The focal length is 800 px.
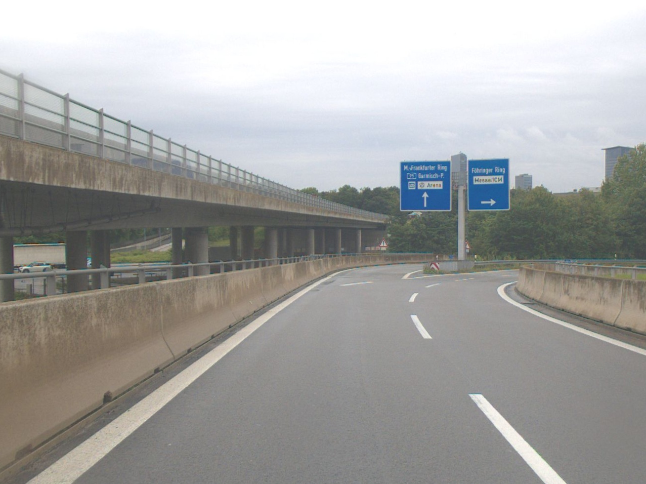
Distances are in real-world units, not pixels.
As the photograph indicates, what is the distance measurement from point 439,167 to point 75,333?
2581 inches

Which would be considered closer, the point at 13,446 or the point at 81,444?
the point at 13,446

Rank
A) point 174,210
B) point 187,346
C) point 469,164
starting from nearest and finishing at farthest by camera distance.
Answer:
point 187,346 < point 174,210 < point 469,164

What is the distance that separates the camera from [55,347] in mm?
6750

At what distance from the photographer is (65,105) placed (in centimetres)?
1664

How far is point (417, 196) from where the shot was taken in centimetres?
7202

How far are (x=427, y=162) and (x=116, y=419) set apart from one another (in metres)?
65.6

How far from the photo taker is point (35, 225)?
23.7 m

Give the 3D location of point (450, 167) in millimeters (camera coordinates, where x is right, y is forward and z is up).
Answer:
(11328, 70830, 6355)

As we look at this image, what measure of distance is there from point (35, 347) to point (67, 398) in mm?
609

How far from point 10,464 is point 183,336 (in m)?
6.18

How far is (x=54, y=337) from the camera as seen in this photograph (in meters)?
6.73

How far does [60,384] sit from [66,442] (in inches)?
20.5

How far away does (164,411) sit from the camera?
7758 millimetres

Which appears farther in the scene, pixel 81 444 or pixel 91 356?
pixel 91 356

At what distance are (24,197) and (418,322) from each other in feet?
38.1

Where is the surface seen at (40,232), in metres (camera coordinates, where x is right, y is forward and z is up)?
(-7.13, 20.53, 0.22)

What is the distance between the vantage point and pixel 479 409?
25.7 feet

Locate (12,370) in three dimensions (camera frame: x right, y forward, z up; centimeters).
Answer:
(-225, 587, -89)

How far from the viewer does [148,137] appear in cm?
2347

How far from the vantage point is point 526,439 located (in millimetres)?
6521

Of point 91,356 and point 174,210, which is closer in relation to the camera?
point 91,356

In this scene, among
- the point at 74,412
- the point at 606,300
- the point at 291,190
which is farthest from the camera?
the point at 291,190
